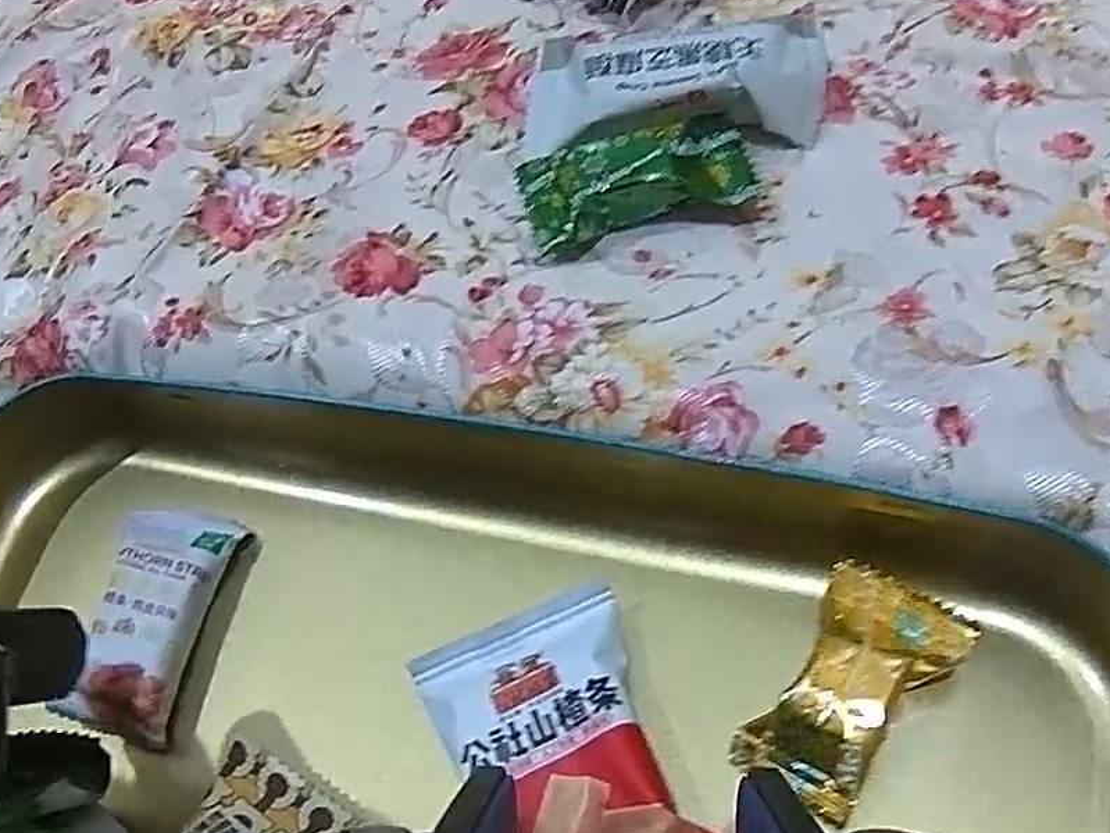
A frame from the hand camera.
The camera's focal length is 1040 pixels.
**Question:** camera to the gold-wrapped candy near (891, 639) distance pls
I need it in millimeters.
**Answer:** Looks like 215 millimeters.

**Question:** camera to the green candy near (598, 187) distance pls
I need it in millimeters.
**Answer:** Looks like 243 millimeters.

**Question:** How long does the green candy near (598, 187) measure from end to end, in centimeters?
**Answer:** Approximately 5.8 centimeters.

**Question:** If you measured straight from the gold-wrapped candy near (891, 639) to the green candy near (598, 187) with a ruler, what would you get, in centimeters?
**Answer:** They're about 12.7 centimeters apart.

